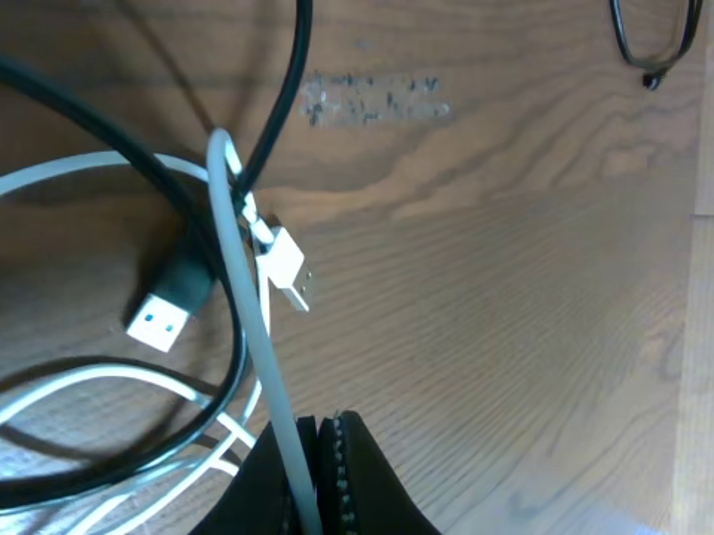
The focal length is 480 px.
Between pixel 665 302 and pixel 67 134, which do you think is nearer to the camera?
pixel 67 134

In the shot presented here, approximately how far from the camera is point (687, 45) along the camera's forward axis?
447mm

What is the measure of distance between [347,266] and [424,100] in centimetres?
7.9

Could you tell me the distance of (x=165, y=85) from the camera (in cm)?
12.4

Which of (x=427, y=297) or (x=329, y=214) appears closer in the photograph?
(x=329, y=214)

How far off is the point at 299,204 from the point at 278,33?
0.053 meters

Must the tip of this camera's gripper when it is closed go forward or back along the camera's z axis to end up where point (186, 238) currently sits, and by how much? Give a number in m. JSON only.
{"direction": "forward", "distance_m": 0.033}

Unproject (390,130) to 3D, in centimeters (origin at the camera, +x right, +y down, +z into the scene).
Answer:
(1.3, -5.3, 18.9)

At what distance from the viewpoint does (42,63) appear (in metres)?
0.102

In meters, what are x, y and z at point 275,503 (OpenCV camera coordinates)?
(-0.010, 0.030, 0.061)

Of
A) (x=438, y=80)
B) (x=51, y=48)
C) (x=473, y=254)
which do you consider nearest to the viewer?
(x=51, y=48)

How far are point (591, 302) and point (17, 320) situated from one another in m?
0.357

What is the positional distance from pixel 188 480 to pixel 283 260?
7.2 centimetres

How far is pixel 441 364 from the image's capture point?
9.10 inches

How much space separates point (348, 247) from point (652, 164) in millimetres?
366

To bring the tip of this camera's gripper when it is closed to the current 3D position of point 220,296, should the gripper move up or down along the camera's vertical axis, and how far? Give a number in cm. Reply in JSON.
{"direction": "up", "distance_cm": 2.5}

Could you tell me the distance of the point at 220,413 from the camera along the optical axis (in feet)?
0.450

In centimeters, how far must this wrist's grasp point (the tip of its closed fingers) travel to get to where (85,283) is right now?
6.8

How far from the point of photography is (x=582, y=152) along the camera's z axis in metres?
0.323

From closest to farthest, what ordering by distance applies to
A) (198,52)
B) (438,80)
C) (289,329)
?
(198,52) → (289,329) → (438,80)

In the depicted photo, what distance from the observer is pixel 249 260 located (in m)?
0.147

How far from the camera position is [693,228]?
1.843ft

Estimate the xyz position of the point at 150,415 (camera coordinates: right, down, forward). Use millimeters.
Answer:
(-58, 41, 130)

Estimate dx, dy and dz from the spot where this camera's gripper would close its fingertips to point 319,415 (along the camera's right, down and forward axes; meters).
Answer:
(-0.005, 0.020, 0.082)

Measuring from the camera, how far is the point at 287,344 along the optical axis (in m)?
0.163

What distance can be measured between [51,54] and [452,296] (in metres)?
0.183

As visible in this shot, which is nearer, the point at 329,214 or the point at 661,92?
the point at 329,214
